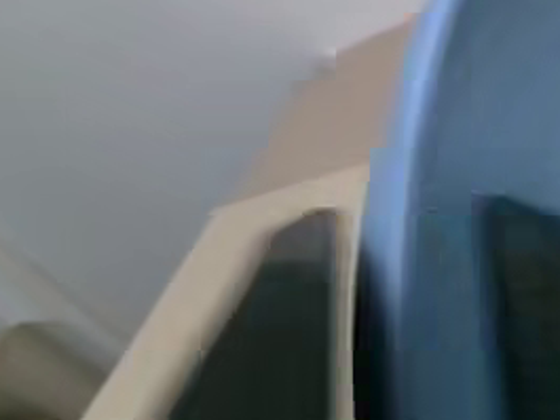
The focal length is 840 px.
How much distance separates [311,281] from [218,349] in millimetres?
11

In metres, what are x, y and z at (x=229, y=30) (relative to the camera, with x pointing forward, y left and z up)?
(0.863, 0.052, 0.186)

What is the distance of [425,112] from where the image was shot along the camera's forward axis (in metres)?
0.08

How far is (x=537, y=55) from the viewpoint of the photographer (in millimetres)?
119

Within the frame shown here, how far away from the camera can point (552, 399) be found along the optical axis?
0.213 feet

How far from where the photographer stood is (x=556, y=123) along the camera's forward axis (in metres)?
0.12

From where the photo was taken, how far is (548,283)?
76 mm

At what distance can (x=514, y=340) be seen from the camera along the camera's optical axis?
0.07 meters

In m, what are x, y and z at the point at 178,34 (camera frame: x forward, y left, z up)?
(0.895, 0.108, 0.188)

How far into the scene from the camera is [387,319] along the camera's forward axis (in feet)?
0.25

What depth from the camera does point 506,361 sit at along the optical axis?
6.9cm

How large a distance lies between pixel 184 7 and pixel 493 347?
0.83 m

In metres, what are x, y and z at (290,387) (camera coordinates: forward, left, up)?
(0.068, -0.001, -0.014)

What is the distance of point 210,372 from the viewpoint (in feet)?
0.24
